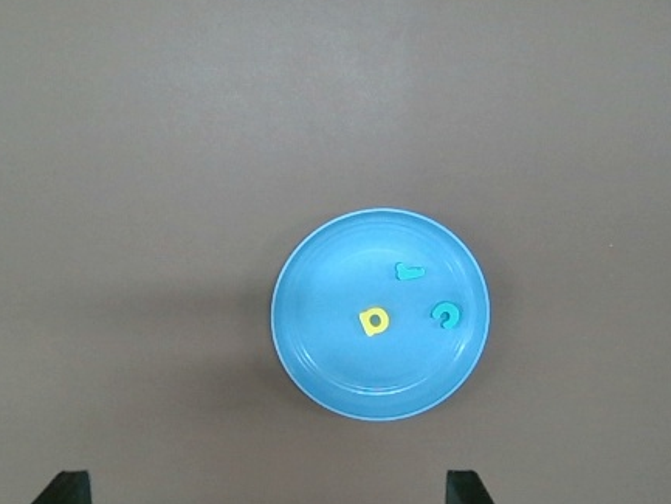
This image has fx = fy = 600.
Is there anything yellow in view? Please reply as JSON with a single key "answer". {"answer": "yes"}
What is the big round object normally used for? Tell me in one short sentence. It is a plate, normally used for serving or holding food.
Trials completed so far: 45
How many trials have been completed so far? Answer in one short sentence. So far, 45 trials have been completed.
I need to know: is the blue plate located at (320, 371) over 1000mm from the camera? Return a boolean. false
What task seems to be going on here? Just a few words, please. Picking or placing small pieces
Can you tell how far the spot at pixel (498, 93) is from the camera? 547mm.
